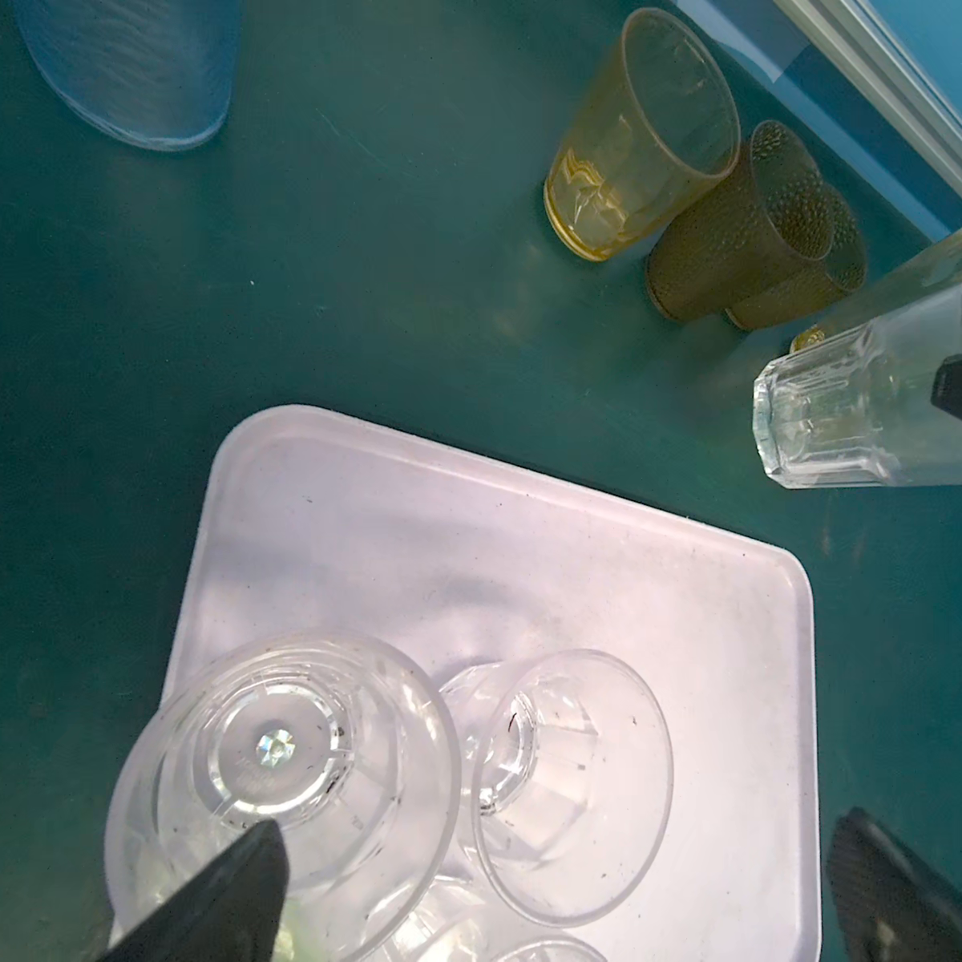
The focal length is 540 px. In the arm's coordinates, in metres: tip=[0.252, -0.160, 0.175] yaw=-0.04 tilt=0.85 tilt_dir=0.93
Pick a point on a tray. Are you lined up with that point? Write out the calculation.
Tray: at (367, 529)
Spot straight below the gripper: (345, 729)
Offset right in the image ≈ 0.004 m
Offset up in the image ≈ 0.079 m
Image right, in the arm's axes = (cos(yaw), sin(yaw)) = (cos(-0.04), sin(-0.04)) = (0.999, -0.040)
Image up, in the arm's axes = (-sin(yaw), cos(yaw)) = (0.040, 0.999)
Move = offset right × image right + offset up × image up = 0.004 × (0.999, -0.040) + 0.079 × (0.040, 0.999) = (0.007, 0.079) m
Goal = tip + move = (0.252, -0.160) + (0.007, 0.079) = (0.259, -0.081) m
Distance to move = √(0.007² + 0.079²) = 0.079 m
Lined up (within 0.02 m)? 0.079 ≥ 0.02, so no
